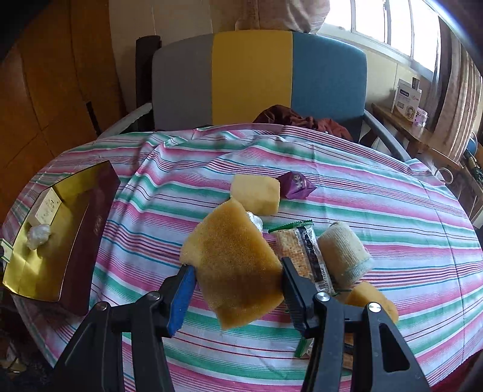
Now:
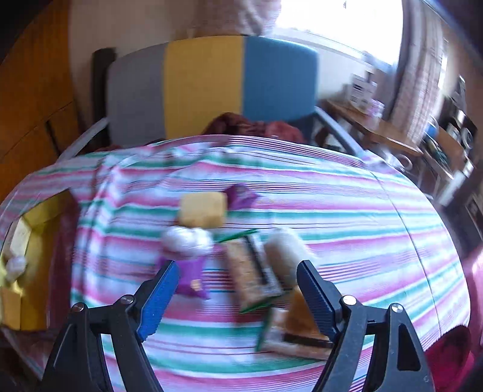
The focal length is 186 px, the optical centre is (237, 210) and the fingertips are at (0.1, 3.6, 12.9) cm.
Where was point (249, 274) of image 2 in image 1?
[301, 268]
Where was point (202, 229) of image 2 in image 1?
[252, 215]
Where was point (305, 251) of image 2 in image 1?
[363, 250]
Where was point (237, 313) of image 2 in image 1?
[282, 311]
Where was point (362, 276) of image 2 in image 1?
[408, 286]
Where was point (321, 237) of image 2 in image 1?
[372, 239]
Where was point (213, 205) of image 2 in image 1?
[266, 190]
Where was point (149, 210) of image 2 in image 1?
[194, 190]
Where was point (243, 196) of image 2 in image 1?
[297, 185]
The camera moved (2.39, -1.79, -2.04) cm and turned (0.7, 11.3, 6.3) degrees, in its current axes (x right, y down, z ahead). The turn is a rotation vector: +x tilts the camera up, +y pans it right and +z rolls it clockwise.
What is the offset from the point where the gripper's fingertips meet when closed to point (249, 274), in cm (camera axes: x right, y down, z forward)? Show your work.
In image 1: (301, 268)
Lens distortion: too large to triangulate
Estimated depth ≈ 21.1 cm
Right of the camera ≈ 1.4 cm
Down from the camera ≈ 7.6 cm
Offset = (right, down, depth) - fingertips = (1.4, 7.6, 21.1) - (0.1, 3.6, 12.9) = (1.3, 4.0, 8.2) cm
Would closing now pinch that exact spot? no
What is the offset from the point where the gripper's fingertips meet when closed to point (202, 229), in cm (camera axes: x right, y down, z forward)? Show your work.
In image 1: (252, 215)
Lens distortion: too large to triangulate
Estimated depth ≈ 24.6 cm
Right of the camera ≈ -4.8 cm
Down from the camera ≈ 2.7 cm
Offset = (right, down, depth) - fingertips = (-4.8, 2.7, 24.6) - (0.1, 3.6, 12.9) = (-4.9, -0.9, 11.7) cm
Would closing now pinch that exact spot? no
